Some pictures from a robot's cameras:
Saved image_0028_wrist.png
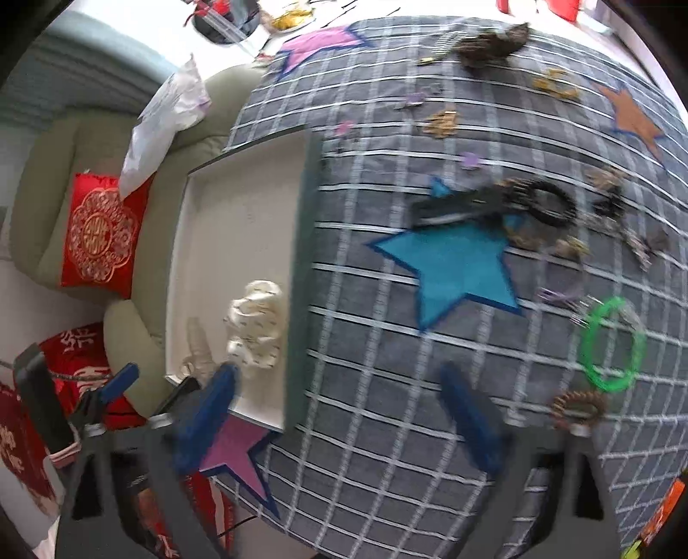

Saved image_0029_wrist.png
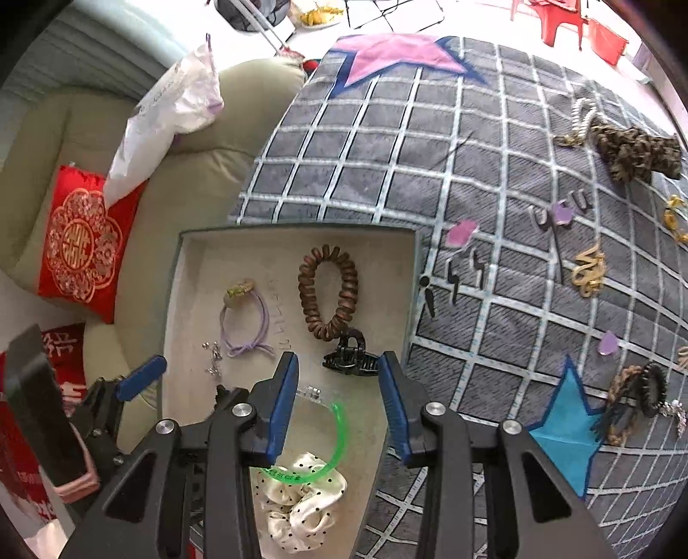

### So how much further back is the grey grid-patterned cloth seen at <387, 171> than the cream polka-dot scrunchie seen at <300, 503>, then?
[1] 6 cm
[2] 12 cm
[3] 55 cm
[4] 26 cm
1

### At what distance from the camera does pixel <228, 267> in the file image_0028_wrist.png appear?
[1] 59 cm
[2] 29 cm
2

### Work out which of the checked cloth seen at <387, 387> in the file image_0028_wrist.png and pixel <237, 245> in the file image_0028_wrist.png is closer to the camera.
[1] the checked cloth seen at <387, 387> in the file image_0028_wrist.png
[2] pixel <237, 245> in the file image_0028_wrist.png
1

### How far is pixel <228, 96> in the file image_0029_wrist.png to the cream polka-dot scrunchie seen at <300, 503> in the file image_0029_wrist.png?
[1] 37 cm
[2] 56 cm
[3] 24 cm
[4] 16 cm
2

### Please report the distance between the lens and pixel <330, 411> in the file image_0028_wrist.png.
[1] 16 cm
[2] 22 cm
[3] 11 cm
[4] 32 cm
2

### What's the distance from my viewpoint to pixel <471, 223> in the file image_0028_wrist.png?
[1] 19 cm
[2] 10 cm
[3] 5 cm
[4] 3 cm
1

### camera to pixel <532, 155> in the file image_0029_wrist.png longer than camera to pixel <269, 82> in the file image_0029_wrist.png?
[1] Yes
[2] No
2

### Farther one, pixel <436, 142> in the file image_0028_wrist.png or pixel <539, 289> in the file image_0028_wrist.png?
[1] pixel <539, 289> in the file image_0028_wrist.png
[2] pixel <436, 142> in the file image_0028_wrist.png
2

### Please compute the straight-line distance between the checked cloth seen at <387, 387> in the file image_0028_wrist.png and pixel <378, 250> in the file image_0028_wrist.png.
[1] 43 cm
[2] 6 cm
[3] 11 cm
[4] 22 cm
3

